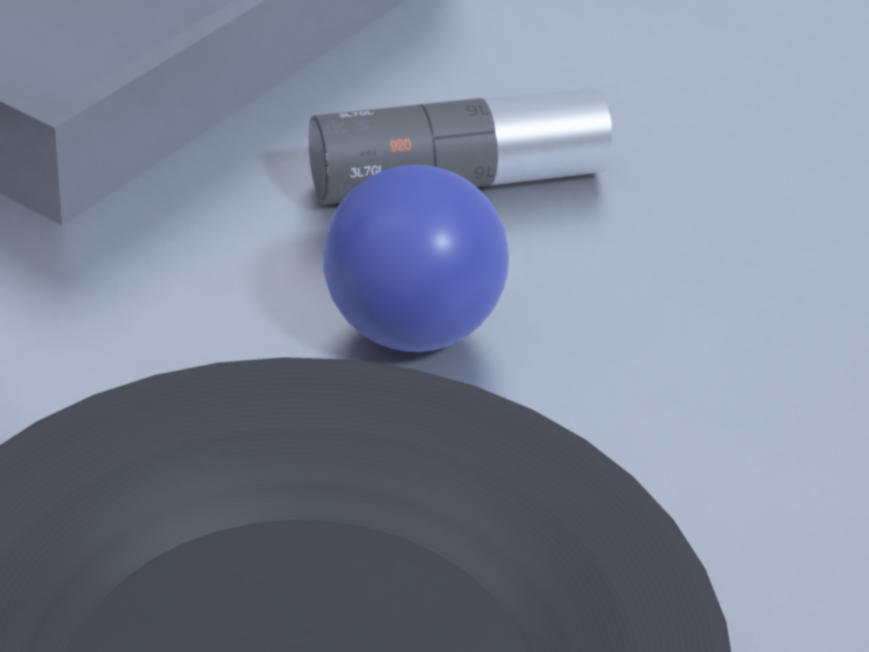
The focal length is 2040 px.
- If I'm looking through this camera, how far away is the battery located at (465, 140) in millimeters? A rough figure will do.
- That's 477 millimeters.
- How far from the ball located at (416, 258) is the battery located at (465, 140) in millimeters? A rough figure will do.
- About 68 millimeters, straight-line.
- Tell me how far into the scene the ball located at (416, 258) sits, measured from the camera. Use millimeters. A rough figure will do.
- Somewhere near 416 millimeters.
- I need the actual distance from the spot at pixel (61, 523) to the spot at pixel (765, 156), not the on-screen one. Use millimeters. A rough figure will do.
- My estimate is 214 millimeters.
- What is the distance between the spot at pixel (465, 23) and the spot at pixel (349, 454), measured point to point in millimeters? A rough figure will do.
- Approximately 186 millimeters.
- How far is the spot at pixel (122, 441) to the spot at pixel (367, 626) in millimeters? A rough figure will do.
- They're about 62 millimeters apart.
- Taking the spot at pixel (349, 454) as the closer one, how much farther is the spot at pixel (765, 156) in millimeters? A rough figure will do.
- I'd say 108 millimeters.
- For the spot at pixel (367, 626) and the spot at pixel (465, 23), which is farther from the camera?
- The spot at pixel (465, 23) is the more distant one.
